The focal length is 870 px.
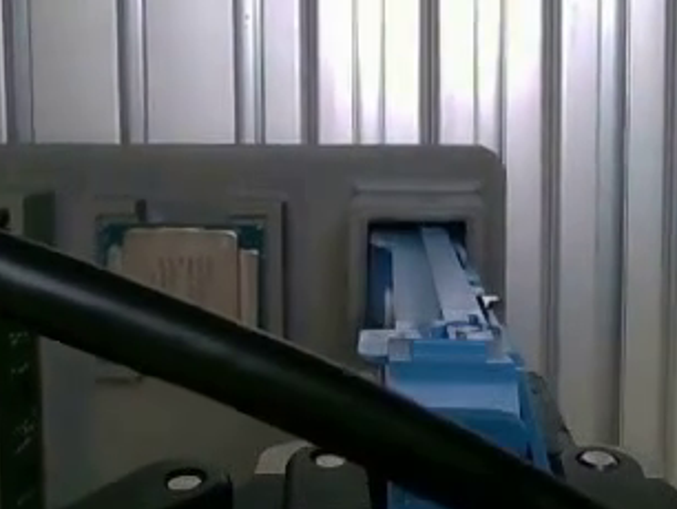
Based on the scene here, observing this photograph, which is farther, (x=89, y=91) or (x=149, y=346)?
(x=89, y=91)

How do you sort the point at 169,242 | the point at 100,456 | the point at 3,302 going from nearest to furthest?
the point at 3,302 → the point at 169,242 → the point at 100,456

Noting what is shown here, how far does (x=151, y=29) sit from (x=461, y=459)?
0.238 metres

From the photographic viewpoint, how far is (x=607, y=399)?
29.4 centimetres

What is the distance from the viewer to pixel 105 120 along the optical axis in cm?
29.2

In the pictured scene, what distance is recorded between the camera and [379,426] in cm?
8.0

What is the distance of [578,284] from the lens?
28.8 centimetres

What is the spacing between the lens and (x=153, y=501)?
0.101m

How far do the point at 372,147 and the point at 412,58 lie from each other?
0.032 m

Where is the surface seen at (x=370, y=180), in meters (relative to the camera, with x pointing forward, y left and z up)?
(0.282, -0.011, 0.024)

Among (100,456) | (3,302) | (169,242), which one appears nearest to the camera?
(3,302)

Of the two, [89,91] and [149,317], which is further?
[89,91]

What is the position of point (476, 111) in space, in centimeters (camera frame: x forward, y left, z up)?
(28.3, -4.6, 4.7)

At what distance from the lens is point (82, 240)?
291 millimetres

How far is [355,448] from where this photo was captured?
8.0 cm

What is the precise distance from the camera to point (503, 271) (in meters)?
0.288

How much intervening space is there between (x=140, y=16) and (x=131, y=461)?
0.493 feet

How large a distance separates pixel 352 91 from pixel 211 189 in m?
0.056

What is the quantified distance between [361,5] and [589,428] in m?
0.161

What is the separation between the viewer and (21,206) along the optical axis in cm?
27.7

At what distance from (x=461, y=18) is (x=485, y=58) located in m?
0.015

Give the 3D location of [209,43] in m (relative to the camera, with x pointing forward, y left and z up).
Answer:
(0.286, 0.043, 0.070)
